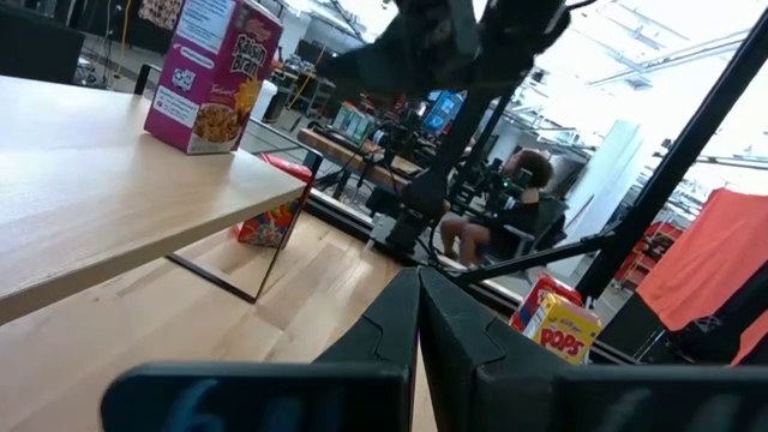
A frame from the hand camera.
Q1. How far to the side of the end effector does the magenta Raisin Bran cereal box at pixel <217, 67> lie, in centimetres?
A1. Left 13.9 cm.

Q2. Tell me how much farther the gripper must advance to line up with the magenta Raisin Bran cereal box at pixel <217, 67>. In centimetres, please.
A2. Approx. 21.7 cm.

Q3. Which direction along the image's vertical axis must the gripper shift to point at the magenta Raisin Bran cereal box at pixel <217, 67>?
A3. Up.

